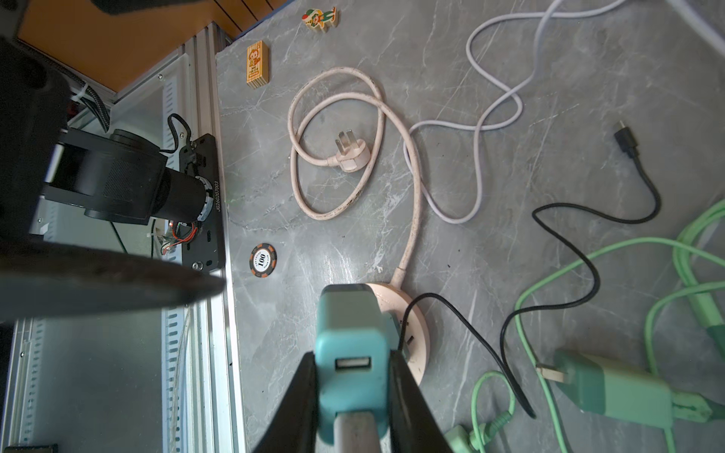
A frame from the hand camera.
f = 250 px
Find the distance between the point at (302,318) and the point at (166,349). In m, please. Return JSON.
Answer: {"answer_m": 0.224}
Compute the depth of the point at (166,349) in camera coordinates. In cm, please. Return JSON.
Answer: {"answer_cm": 35.4}
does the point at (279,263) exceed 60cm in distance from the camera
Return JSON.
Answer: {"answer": false}
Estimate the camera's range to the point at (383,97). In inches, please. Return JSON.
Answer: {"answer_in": 11.8}
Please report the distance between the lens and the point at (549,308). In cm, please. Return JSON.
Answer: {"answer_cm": 20.6}
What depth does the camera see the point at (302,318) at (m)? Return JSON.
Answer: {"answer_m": 0.287}
